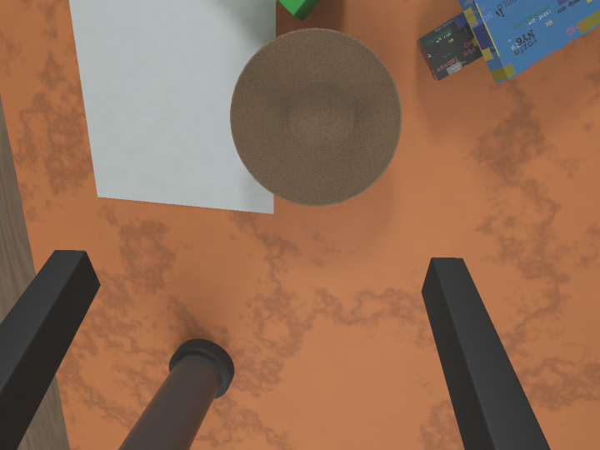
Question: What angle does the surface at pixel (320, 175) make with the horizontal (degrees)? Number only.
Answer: 50

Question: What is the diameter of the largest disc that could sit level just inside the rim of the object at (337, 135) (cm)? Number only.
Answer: 15.8

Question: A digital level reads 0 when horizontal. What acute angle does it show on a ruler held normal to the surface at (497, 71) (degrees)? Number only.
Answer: 18

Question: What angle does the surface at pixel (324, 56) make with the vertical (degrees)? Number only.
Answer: 39

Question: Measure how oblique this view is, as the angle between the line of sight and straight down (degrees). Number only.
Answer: 23

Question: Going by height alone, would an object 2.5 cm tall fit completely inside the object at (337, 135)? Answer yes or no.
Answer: Yes

